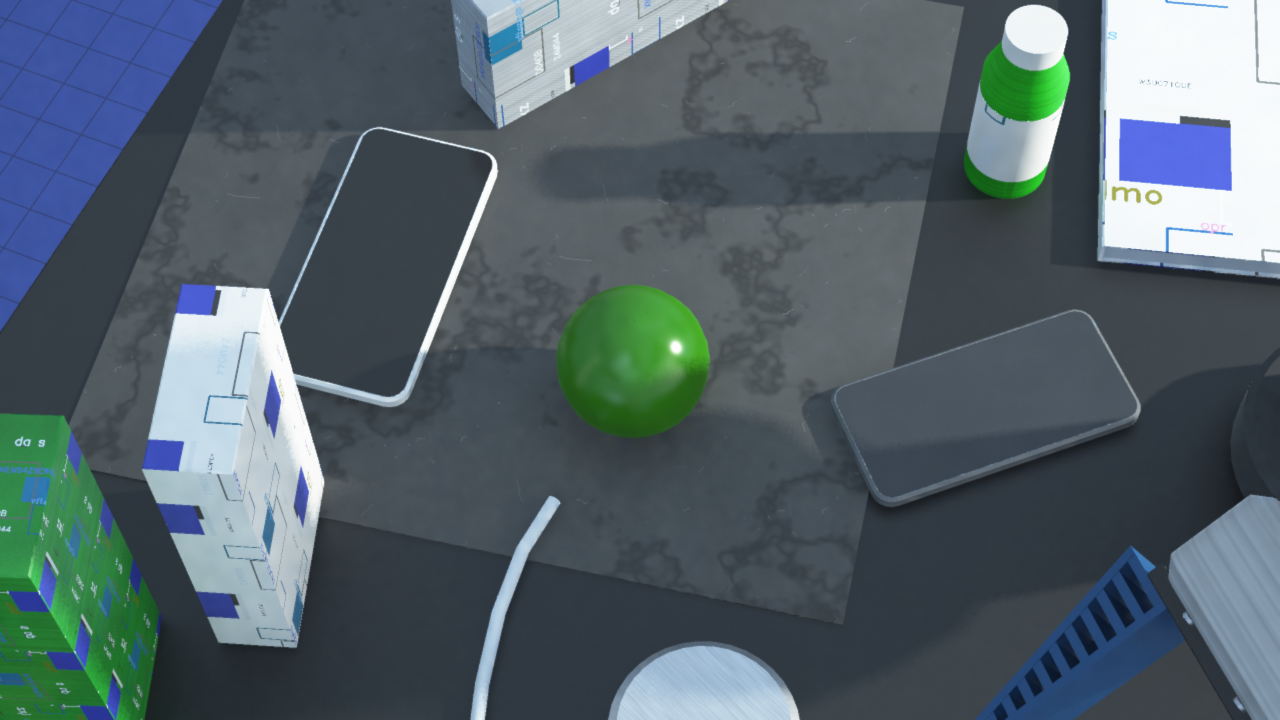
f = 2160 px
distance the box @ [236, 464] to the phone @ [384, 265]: 26 cm
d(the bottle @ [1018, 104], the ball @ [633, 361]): 24 cm
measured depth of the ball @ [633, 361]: 100 cm
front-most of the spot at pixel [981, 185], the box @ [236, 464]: the box @ [236, 464]
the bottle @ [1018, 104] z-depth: 106 cm
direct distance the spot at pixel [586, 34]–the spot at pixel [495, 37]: 7 cm
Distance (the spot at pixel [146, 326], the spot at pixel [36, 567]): 29 cm
